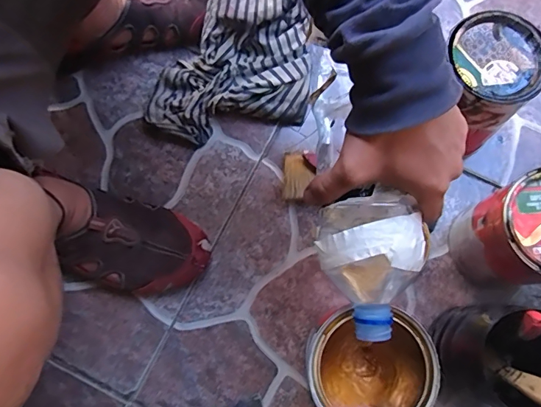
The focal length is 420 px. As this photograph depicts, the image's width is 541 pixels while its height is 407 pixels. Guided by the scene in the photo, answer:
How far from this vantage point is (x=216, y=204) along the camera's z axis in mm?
513

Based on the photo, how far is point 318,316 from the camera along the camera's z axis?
0.47 meters

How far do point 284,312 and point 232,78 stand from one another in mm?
286

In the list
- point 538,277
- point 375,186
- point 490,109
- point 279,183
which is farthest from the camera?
point 279,183

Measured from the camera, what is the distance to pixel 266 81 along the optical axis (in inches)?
20.03

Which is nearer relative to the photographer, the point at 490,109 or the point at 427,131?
the point at 427,131

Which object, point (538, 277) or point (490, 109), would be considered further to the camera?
point (490, 109)

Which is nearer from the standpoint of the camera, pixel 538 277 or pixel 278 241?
pixel 538 277

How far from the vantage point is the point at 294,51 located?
1.696 ft

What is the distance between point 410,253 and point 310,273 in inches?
7.50

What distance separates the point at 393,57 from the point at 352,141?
0.06 metres

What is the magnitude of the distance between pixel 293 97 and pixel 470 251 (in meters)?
0.27

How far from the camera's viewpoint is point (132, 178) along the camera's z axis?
20.84 inches

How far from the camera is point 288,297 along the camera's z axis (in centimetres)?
47.9

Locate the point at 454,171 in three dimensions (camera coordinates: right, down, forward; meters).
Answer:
(0.132, -0.023, 0.295)

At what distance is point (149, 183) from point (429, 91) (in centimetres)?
36.5

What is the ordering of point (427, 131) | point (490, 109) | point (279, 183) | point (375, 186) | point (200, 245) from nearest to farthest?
point (427, 131) → point (375, 186) → point (490, 109) → point (200, 245) → point (279, 183)

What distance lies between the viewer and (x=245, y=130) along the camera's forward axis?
1.756 ft

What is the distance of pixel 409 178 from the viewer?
29.0cm

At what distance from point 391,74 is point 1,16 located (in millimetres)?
266

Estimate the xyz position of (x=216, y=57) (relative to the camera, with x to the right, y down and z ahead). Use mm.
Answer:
(-66, -178, 523)

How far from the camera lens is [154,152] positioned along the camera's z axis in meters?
0.53

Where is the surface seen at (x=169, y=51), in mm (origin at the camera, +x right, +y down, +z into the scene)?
(-132, -201, 572)
